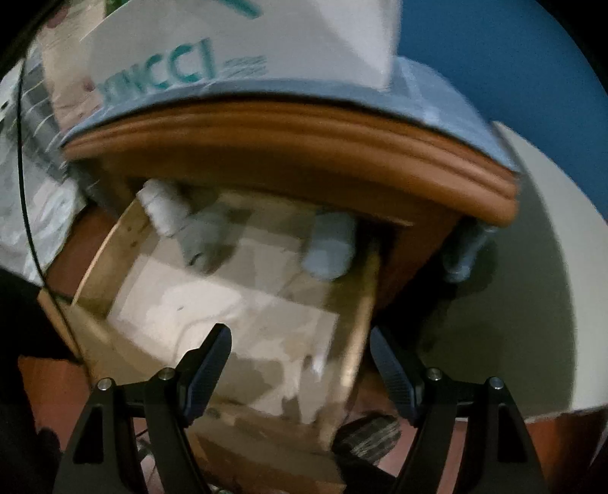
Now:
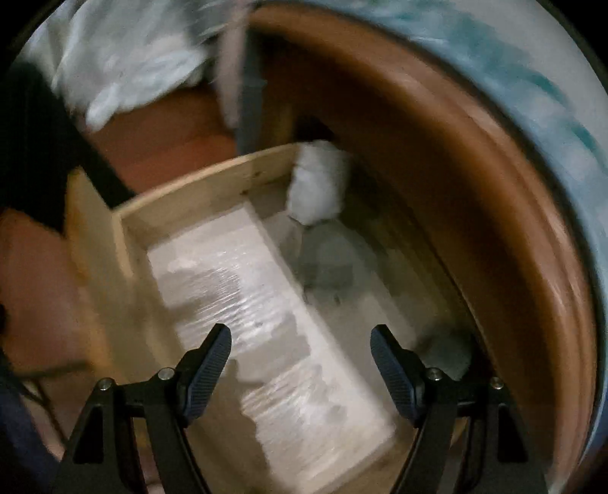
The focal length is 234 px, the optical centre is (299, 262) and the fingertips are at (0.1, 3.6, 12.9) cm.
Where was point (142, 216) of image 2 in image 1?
[86, 295]
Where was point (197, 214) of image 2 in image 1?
[117, 275]
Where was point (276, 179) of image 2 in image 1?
[144, 224]
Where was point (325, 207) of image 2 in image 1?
[175, 214]
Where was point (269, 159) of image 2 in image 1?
[130, 214]
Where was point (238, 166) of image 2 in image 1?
[116, 231]
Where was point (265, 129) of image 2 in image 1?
[116, 200]
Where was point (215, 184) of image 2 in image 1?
[113, 250]
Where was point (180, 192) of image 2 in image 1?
[96, 267]
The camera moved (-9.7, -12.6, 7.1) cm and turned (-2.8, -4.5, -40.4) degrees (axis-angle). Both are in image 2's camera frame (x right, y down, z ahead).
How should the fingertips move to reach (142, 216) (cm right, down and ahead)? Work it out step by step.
In image 1: (86, 295)
Lens distortion: too large to triangulate
Depth ≈ 17.9 cm
Right of the camera ≈ -14.7 cm
Down from the camera ≈ -4.3 cm
Offset = (right, down, depth) - fingertips = (-14.7, -4.3, 17.9) - (0.1, 3.6, 12.9) = (-14.8, -7.9, 5.0) cm
Between the fingers? no
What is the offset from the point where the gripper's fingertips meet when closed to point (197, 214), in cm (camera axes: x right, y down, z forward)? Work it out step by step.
In image 1: (117, 275)
Lens distortion: too large to triangulate
Depth ≈ 23.1 cm
Right of the camera ≈ -11.1 cm
Down from the camera ≈ -5.2 cm
Offset = (right, down, depth) - fingertips = (-11.1, -5.2, 23.1) - (0.1, 3.6, 12.9) = (-11.2, -8.8, 10.2) cm
Between the fingers? no
